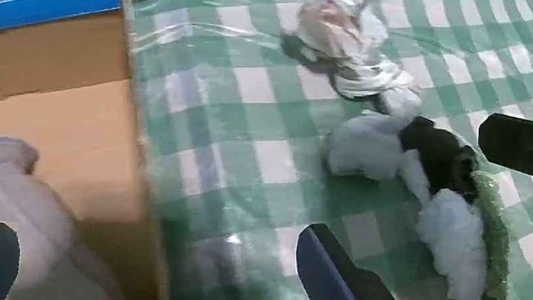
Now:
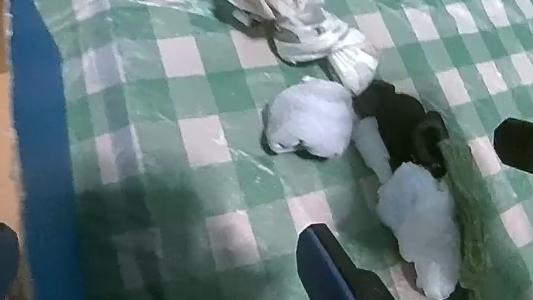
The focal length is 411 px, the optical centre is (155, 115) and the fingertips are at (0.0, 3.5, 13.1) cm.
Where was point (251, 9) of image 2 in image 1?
[320, 48]
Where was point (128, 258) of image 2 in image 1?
[207, 263]
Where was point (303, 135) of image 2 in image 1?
[362, 160]
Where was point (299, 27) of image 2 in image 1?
[360, 67]
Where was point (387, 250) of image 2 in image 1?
[423, 264]
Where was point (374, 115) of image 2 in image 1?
[416, 147]
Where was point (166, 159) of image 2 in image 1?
[243, 175]
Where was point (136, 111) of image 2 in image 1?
[218, 131]
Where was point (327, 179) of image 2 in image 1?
[377, 201]
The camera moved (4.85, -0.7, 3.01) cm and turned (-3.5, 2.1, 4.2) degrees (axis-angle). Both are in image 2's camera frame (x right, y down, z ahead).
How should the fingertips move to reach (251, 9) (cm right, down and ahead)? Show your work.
Same point in image 1: (320, 48)
Lens distortion: too large to triangulate
Estimated depth ≈ 28.2 cm
Right of the camera ≈ 6.8 cm
Down from the camera ≈ -7.6 cm
From the fingertips = (right, down, depth) - fingertips = (6.8, -7.6, 28.2) - (0.0, 3.5, 13.1) = (6.8, -11.1, 15.1) cm
Is that point where the fingertips would close? no
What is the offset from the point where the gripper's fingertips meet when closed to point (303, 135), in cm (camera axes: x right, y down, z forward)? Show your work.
Same point in image 1: (362, 160)
Lens distortion: too large to triangulate
Estimated depth ≈ 24.3 cm
Right of the camera ≈ 9.1 cm
Down from the camera ≈ 1.2 cm
From the fingertips = (right, down, depth) - fingertips = (9.1, 1.2, 24.3) - (0.0, 3.5, 13.1) = (9.1, -2.3, 11.2) cm
Is that point where the fingertips would close? no
